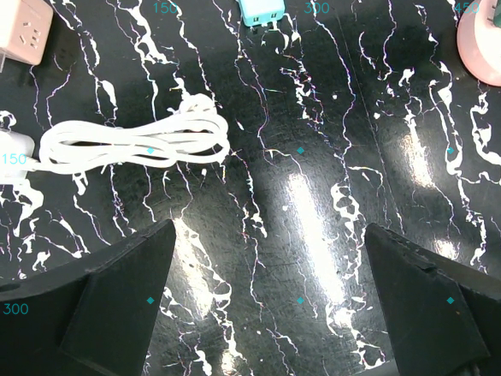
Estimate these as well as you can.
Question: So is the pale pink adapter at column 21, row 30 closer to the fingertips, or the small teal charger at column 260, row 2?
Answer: the small teal charger

